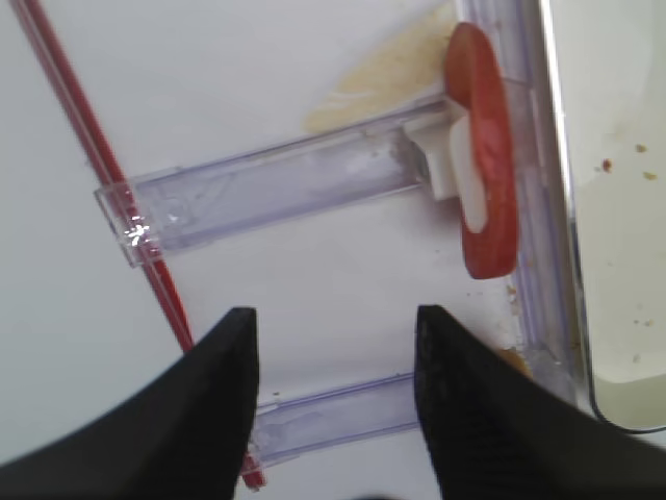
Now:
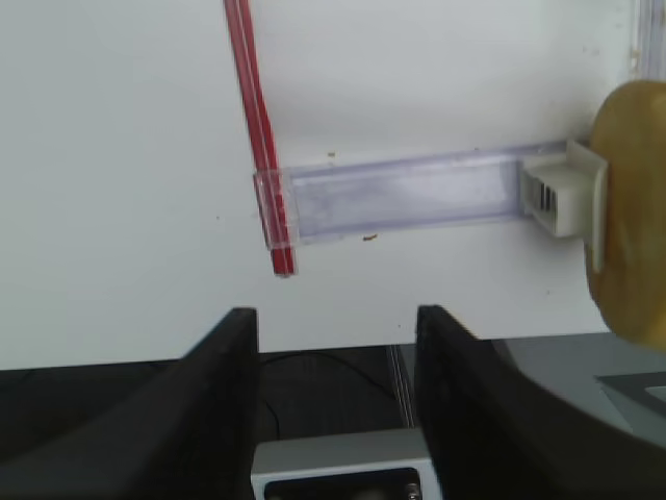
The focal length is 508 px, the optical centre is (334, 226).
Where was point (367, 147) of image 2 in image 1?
[303, 387]
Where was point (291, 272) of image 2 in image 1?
[258, 483]
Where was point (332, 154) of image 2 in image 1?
[274, 396]
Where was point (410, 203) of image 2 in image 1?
[348, 421]
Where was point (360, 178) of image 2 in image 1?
[302, 409]
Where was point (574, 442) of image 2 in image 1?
on the gripper
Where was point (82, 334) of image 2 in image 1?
out of view
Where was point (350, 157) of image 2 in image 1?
[289, 396]
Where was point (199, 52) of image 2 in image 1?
[145, 341]
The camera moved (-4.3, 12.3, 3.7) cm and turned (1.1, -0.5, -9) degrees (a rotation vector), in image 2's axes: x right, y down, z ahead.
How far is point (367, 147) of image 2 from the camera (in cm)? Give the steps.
Same point in image 1: (303, 387)
Lens distortion: small
Corrected for the turn = (303, 387) rotated by (-1.1, 0.5, 9) degrees = (282, 391)
Disparity in y = 391 - 147 = 244 px
Pixels from centre = 391 - 226 = 165 px
Depth = (focal length * move down - pixels from centre * move ahead) / disparity = (508 * 12.3 - 165 * 3.7) / 244 = (6248.4 - 610.5) / 244 = 5637.9 / 244 = 23.1 cm
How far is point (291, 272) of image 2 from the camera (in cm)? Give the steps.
Same point in image 1: (258, 483)
Lens distortion: small
Corrected for the turn = (258, 483) rotated by (-1.1, 0.5, 9) degrees = (221, 480)
Disparity in y = 480 - 272 = 208 px
Pixels from centre = 480 - 226 = 254 px
Depth = (focal length * move down - pixels from centre * move ahead) / disparity = (508 * 12.3 - 254 * 3.7) / 208 = (6248.4 - 939.8) / 208 = 5308.6 / 208 = 25.5 cm
